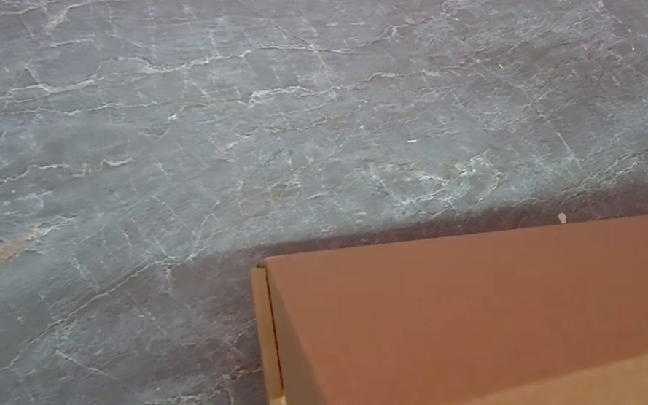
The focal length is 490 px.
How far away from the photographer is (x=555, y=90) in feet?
1.20

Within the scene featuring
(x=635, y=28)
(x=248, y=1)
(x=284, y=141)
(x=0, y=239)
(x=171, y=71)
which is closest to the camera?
(x=0, y=239)

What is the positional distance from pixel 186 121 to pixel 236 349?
135mm

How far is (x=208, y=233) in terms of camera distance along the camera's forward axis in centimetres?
24.8

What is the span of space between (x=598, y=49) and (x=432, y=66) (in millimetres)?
153

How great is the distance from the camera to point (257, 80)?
0.32 m

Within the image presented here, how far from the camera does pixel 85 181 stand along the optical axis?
0.836 feet

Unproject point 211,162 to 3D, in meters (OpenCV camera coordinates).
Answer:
(-0.063, -0.020, 0.275)

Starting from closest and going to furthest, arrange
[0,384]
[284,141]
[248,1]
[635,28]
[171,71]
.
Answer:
[0,384] → [284,141] → [171,71] → [248,1] → [635,28]

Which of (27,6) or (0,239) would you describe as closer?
(0,239)

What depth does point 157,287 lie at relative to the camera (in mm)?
226

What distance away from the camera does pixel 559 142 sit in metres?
0.33

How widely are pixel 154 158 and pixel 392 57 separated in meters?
0.18

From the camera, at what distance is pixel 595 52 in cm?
40.2

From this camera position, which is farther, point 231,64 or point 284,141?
point 231,64

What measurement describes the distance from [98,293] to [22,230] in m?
0.05

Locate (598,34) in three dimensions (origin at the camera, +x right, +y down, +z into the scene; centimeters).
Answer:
(22.7, -12.8, 41.8)

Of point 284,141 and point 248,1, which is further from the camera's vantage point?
point 248,1

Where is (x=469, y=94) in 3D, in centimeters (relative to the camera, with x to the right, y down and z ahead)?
(10.0, -6.8, 34.6)

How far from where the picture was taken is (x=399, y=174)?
29.1cm

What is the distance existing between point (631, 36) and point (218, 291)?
402 millimetres

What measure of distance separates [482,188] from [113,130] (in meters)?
0.21

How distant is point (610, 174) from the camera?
319 mm
